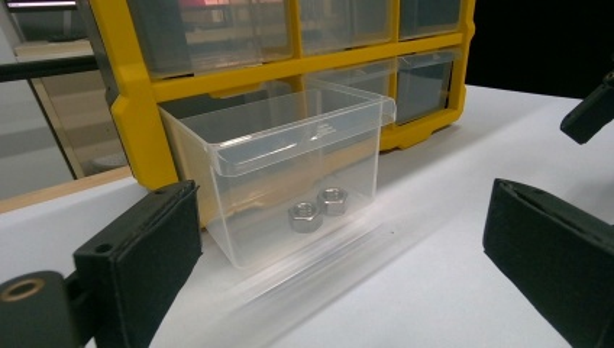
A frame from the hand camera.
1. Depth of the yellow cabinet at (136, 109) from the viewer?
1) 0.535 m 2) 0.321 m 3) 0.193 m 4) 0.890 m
3
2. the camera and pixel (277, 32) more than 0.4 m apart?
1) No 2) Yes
1
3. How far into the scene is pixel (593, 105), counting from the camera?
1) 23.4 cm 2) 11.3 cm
1
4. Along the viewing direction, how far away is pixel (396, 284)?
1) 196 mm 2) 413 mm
1
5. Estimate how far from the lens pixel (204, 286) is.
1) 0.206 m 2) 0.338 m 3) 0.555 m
1
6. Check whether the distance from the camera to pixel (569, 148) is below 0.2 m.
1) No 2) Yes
1
